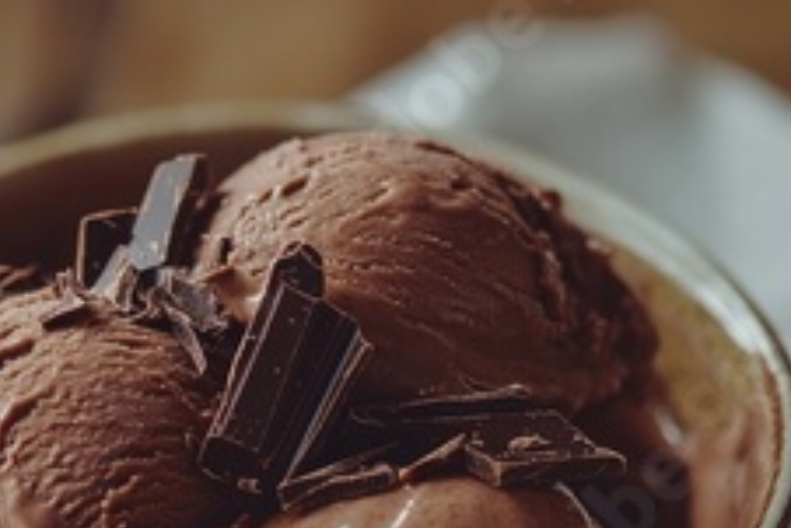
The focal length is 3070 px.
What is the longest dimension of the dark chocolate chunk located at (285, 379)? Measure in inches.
About 1.0 inches
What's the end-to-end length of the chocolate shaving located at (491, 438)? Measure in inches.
About 1.2 inches
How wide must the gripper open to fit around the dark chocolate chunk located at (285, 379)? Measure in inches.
About 0.5 inches
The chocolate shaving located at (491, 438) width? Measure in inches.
About 0.4 inches
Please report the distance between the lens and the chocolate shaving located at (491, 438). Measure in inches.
About 13.5 inches
